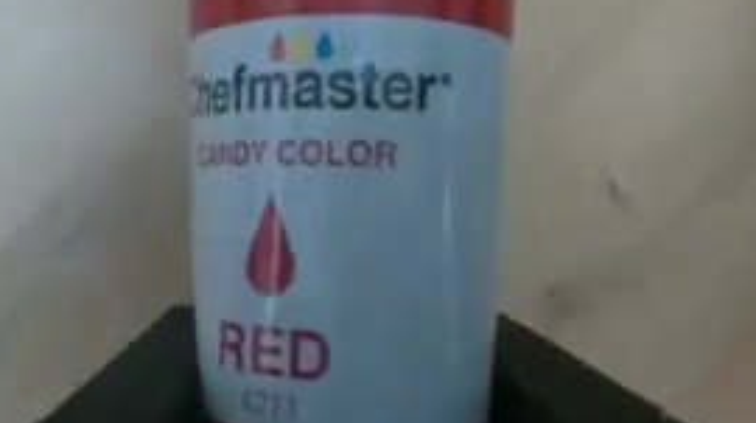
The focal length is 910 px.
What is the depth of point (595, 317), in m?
0.116
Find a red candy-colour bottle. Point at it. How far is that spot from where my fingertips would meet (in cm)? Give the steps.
Where the fingertips would meet: at (330, 340), depth ≈ 11.0 cm
Red candy-colour bottle: at (345, 203), depth ≈ 7.6 cm
Forward = object depth - fingertip depth = 7.6 - 11.0 = -3.4 cm
Right of the fingertips ≈ -0.2 cm
Down from the fingertips ≈ -1.7 cm
Straight-line distance = √(forward² + right² + down²) = √((-3.4)² + (-0.2)² + (-1.7)²) = 3.8 cm
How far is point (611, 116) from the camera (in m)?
0.117
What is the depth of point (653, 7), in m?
0.117
